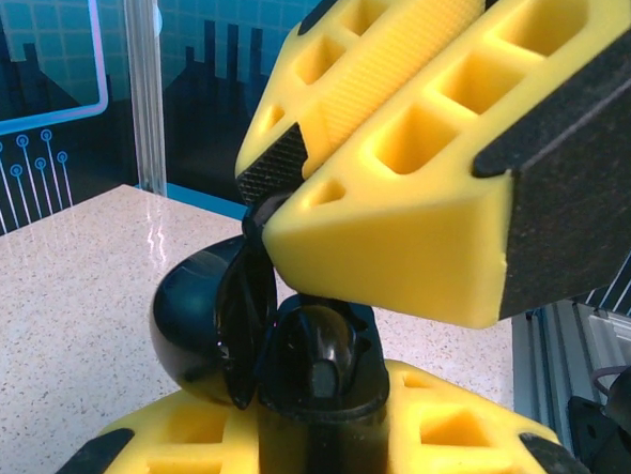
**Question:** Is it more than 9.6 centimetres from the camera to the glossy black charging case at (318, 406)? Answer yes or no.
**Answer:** no

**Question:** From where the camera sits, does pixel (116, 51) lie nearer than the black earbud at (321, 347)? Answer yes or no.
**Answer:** no

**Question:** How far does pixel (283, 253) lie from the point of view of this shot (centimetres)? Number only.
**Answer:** 6.7

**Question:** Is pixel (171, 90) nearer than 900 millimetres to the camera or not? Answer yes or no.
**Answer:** yes

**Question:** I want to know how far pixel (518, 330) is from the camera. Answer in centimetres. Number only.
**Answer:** 56.8

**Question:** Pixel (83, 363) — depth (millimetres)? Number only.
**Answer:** 420

